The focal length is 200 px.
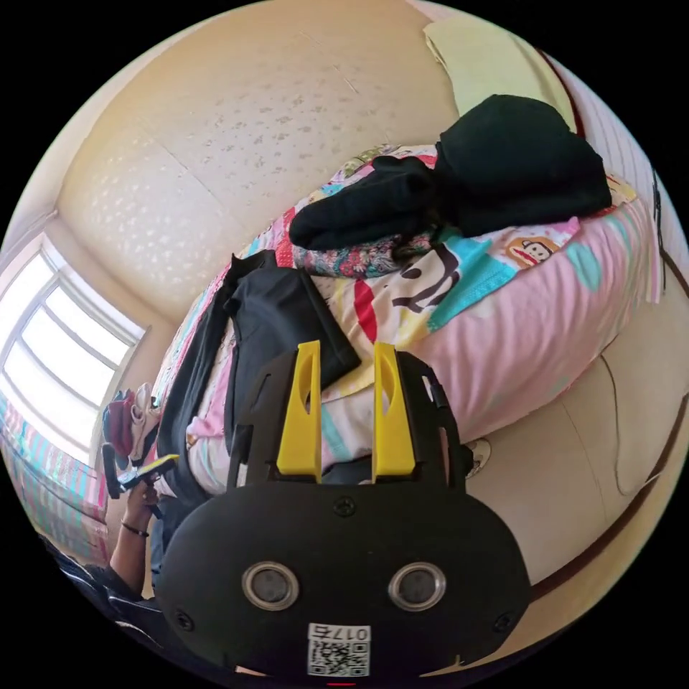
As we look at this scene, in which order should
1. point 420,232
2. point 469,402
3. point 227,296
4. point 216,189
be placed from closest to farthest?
point 469,402, point 420,232, point 227,296, point 216,189

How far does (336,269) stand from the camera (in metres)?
0.372

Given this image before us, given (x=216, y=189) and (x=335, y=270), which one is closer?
(x=335, y=270)

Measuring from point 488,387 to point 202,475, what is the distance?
529 millimetres

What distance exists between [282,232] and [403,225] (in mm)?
1183

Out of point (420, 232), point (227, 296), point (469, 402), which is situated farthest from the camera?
point (227, 296)

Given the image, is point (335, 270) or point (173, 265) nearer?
point (335, 270)

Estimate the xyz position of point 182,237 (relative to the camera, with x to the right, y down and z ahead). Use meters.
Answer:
(-1.578, -1.085, 1.387)

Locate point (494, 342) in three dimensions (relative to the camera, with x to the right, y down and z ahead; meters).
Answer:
(0.156, -0.008, 0.176)

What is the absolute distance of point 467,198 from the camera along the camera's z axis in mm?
243

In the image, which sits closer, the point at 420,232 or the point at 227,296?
the point at 420,232

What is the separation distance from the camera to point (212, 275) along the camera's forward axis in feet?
5.785

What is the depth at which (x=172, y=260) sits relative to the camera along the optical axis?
1.500 m

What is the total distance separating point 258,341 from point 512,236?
1.620ft

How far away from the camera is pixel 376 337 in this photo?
0.250 meters

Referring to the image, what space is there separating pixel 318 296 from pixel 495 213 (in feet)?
1.090

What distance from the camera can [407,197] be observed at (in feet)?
0.692

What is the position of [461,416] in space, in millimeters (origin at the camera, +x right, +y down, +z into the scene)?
(130, 74, 195)

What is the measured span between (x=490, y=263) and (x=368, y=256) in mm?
183

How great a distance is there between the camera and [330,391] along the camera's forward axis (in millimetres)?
248

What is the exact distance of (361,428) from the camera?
0.223m

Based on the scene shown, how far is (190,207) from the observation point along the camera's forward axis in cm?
121.2

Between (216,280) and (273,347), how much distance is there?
1.777 metres
